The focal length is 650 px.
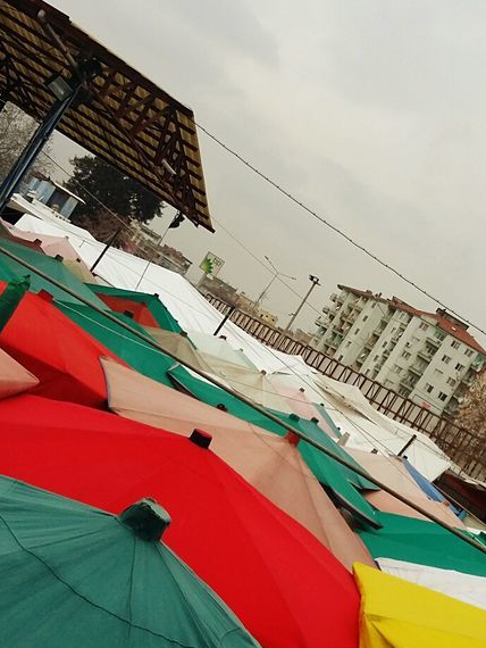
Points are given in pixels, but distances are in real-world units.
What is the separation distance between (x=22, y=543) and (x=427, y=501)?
33.4ft

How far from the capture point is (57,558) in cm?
217

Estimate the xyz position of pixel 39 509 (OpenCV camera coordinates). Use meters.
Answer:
(-0.74, 0.71, 2.49)

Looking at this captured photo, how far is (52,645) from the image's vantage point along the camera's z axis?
1.86m

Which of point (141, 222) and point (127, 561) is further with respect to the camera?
point (141, 222)

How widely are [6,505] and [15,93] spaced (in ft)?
50.0

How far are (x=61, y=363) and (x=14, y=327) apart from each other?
618 mm

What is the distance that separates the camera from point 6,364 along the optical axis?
5279mm

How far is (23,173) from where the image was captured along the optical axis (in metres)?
12.0

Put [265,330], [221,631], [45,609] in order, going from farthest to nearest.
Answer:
[265,330]
[221,631]
[45,609]

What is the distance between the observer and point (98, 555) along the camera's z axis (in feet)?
7.43

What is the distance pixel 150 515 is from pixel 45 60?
11.0m

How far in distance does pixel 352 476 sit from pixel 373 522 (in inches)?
67.4

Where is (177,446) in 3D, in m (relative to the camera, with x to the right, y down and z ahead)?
(-0.43, 0.87, 4.55)

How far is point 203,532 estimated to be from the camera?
4.17 metres

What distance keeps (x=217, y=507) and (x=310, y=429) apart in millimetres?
6085

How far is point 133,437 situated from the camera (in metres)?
4.60

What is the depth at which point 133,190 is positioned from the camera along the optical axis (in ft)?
160

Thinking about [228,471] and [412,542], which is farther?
[412,542]

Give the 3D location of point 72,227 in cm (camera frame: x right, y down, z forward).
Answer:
(-639, -354, 2663)

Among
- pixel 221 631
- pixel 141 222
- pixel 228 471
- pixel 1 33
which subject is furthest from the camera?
pixel 141 222

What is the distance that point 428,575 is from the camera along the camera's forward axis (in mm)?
6456

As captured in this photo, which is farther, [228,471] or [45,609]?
[228,471]
